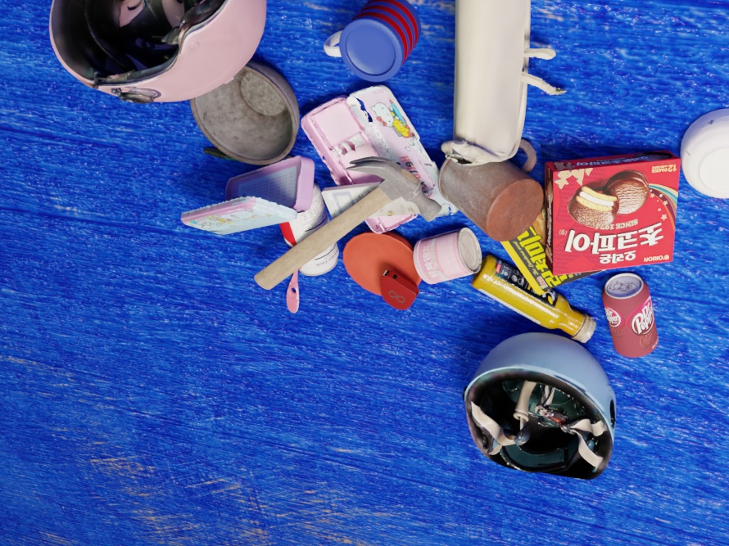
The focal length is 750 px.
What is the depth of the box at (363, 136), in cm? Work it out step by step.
Edge pixels: (338, 96), (411, 219)
Actual size ≈ 18.9 cm
Size in pixels = √((411 − 338)² + (219 − 96)²) = 143 px
Depth = focal length × actual size / size in pixels = 750 × 18.9 / 143 = 99.1 cm
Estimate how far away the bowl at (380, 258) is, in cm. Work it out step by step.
Edge pixels: (343, 263), (414, 263)
Actual size ≈ 10.4 cm
Size in pixels = 414 − 343 = 71 px
Depth = focal length × actual size / size in pixels = 750 × 10.4 / 71 = 109.9 cm
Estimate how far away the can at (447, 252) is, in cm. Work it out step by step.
Edge pixels: (414, 265), (480, 246)
Actual size ≈ 9.6 cm
Size in pixels = √((480 − 414)² + (265 − 246)²) = 69 px
Depth = focal length × actual size / size in pixels = 750 × 9.6 / 69 = 104.3 cm
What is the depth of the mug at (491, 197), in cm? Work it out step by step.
Edge pixels: (442, 144), (533, 223)
Actual size ≈ 14.9 cm
Size in pixels = √((533 − 442)² + (223 − 144)²) = 121 px
Depth = focal length × actual size / size in pixels = 750 × 14.9 / 121 = 92.4 cm
